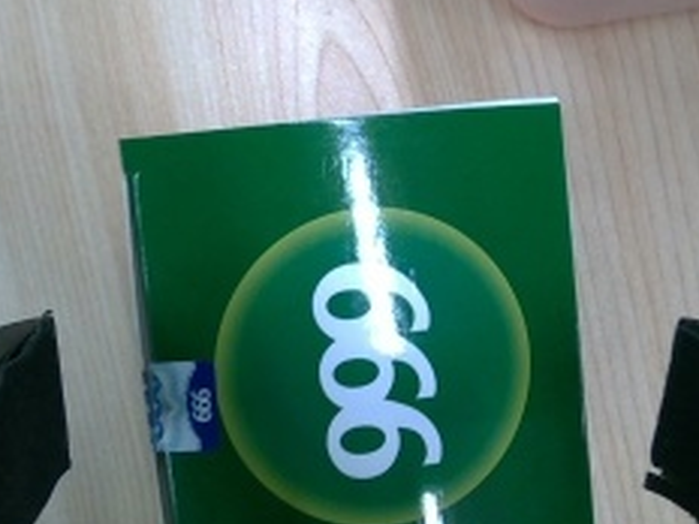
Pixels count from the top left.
> Tell me the distance between point (218,374) and point (281,495). Give it in mm. Just the number.
23
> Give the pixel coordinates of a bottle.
No bottle in this image.
> distance camera point (399,73)
Give it in mm. Just the number.
189
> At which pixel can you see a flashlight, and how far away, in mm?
Not visible.
> What is the Euclidean distance between point (275,158) and the green box at pixel (363,377)? Give it in mm. Just the number.
39
